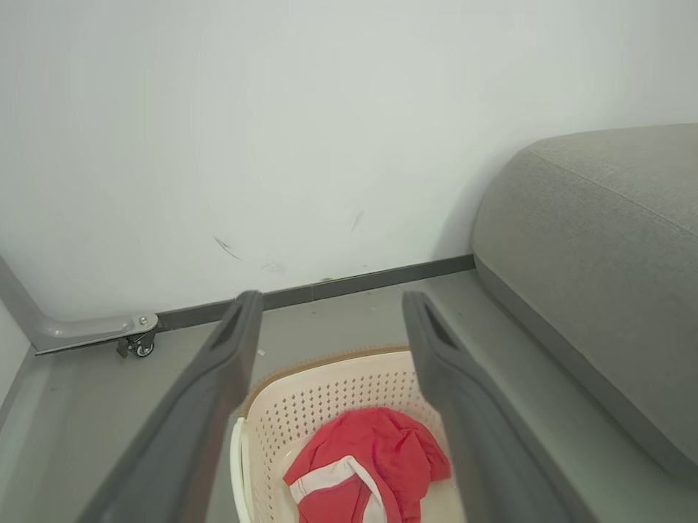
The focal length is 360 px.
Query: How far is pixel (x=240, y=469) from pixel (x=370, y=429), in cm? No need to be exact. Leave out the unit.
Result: 23
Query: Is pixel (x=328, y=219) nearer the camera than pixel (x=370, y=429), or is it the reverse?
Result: pixel (x=370, y=429)
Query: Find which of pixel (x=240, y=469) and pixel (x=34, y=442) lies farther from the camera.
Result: pixel (x=34, y=442)
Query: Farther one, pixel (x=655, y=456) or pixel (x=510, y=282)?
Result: pixel (x=510, y=282)
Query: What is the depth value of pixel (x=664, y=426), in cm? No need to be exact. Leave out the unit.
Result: 44
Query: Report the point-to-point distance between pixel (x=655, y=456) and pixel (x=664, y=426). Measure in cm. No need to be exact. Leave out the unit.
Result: 9
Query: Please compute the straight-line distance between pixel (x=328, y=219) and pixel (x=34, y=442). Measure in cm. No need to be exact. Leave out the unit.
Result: 58
